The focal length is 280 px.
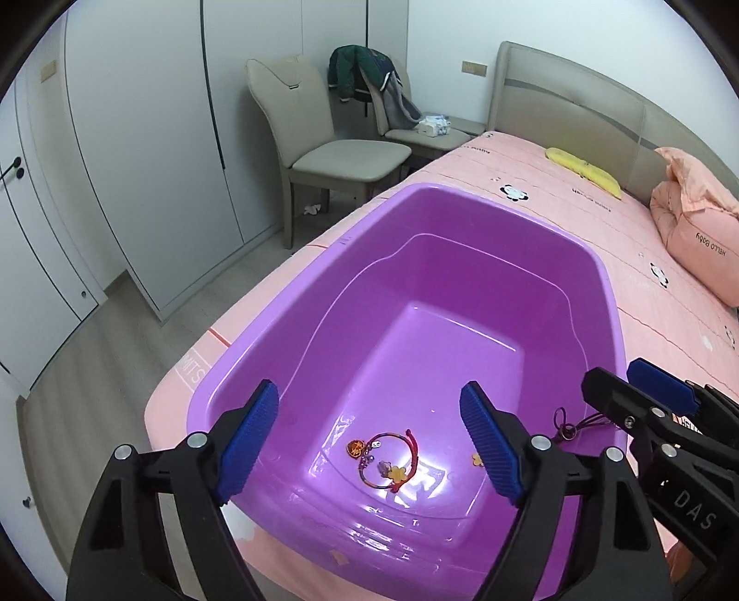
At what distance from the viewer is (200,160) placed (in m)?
0.823

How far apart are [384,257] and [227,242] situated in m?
1.097

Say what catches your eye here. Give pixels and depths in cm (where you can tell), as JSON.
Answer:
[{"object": "purple plastic tub", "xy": [287, 319], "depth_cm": 17.9}, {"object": "pink pillow", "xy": [698, 231]}, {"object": "white wardrobe", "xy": [139, 139]}, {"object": "yellow cushion", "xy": [584, 171], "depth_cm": 101.3}]

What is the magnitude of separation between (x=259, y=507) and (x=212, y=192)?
3.841 ft

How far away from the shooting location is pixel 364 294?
0.281 m

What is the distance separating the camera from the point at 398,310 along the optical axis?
1.311ft

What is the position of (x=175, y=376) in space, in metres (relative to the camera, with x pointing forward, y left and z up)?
(0.343, 0.291, -0.100)

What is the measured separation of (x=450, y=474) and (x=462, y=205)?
0.311 metres

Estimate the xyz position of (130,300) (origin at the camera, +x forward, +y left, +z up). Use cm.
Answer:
(107.0, 123.5, 4.2)

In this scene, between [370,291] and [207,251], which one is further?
[207,251]

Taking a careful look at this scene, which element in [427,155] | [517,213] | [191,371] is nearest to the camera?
[517,213]

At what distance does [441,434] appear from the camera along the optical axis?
297 mm

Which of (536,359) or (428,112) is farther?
(428,112)

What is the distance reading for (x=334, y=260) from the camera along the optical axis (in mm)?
211

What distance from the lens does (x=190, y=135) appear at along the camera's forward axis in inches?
28.65

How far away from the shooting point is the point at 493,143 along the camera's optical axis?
1.122 metres

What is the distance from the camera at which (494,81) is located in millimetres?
1138

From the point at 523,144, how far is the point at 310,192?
3.981ft
